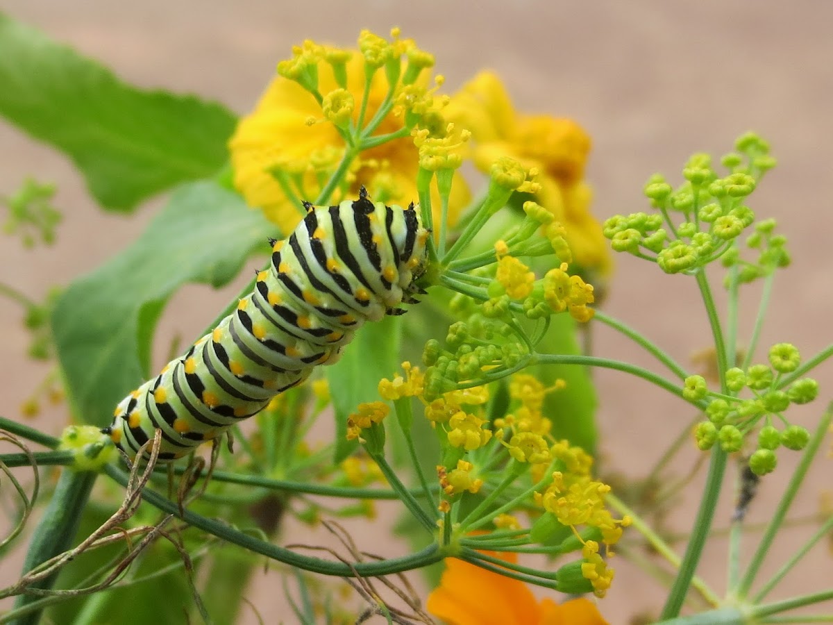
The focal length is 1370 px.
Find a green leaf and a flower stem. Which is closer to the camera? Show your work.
Green leaf: at (143, 289), depth ~ 17.2 cm
Flower stem: at (284, 553), depth ~ 11.9 cm
Compare the depths: 11.9 < 17.2
Closer: flower stem
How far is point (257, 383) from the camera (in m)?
0.121
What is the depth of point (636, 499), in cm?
22.5
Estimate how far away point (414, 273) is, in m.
0.118
